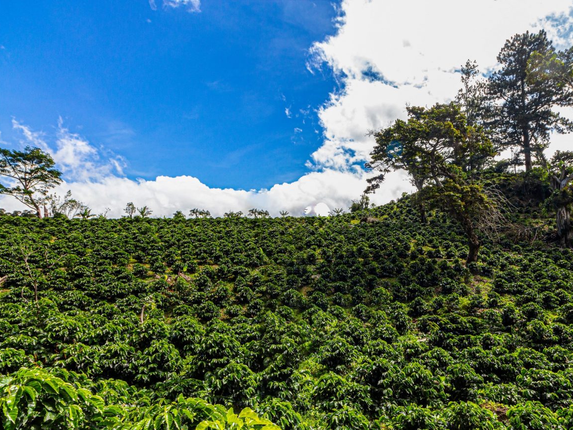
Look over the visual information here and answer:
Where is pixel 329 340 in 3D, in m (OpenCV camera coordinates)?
(1.95, 5.69, 11.23)

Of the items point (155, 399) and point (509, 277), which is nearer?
point (155, 399)

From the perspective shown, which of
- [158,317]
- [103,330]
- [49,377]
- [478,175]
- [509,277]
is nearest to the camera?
[49,377]

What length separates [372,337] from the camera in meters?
12.4

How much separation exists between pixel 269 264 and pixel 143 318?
1194 centimetres

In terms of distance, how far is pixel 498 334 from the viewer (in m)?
11.7

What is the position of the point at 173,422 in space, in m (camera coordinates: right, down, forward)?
(-1.51, 2.77, 3.37)

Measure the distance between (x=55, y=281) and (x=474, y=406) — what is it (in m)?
23.5

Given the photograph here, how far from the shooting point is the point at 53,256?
2184 centimetres

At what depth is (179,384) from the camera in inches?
312

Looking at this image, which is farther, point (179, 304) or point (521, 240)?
point (521, 240)

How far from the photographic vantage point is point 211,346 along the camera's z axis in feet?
33.1

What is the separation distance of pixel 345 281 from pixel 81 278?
1991 cm

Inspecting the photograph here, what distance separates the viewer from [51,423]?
2.93 m

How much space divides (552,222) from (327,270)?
2653cm

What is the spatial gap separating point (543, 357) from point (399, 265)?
41.8 ft

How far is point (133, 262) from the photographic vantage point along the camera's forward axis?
23562 millimetres

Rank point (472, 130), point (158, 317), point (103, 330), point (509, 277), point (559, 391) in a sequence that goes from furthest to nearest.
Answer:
point (472, 130), point (509, 277), point (158, 317), point (103, 330), point (559, 391)

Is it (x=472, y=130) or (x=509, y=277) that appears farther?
(x=472, y=130)

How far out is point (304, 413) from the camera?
25.5 feet

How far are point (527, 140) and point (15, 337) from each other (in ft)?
187

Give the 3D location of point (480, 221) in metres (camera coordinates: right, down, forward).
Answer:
(16.10, 0.57, 20.41)

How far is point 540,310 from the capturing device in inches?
511
